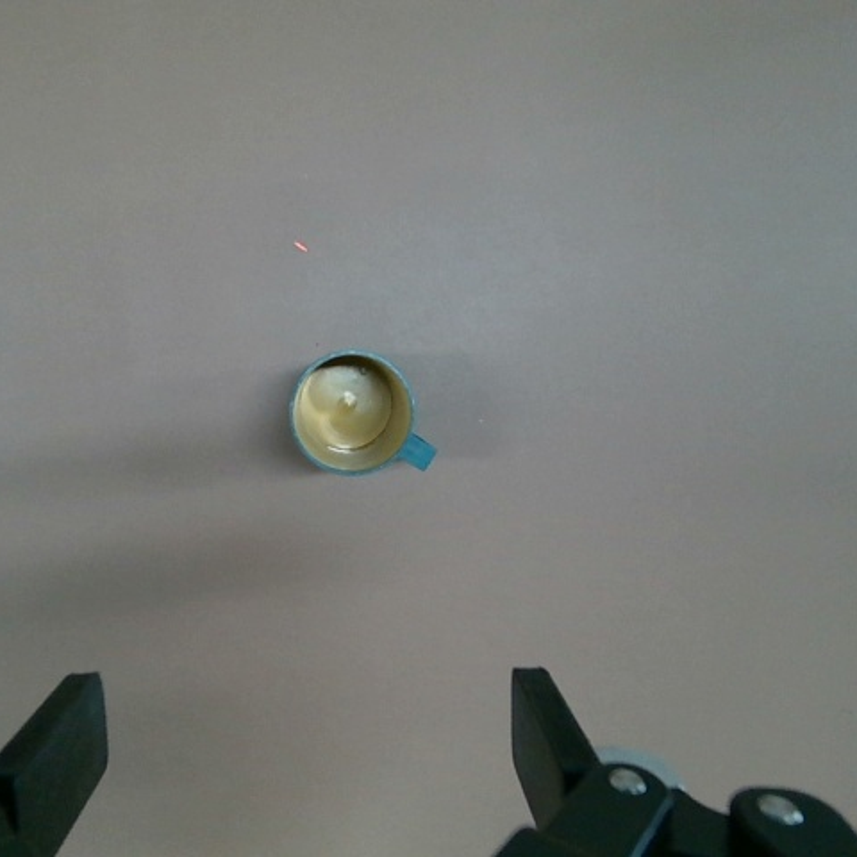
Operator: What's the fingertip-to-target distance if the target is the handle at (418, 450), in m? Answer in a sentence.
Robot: Distance is 0.373 m.
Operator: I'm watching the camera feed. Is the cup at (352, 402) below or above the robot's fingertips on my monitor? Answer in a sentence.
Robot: The cup at (352, 402) appears above the robot's fingertips in the picture.
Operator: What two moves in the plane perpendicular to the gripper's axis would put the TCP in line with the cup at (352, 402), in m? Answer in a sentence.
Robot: Go 0.013 m right and 0.038 m up.
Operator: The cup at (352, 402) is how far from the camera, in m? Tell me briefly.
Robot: Close to 0.544 m.
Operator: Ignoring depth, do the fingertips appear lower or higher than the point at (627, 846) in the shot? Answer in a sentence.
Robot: In the shot, the fingertips appear higher than the point at (627, 846).
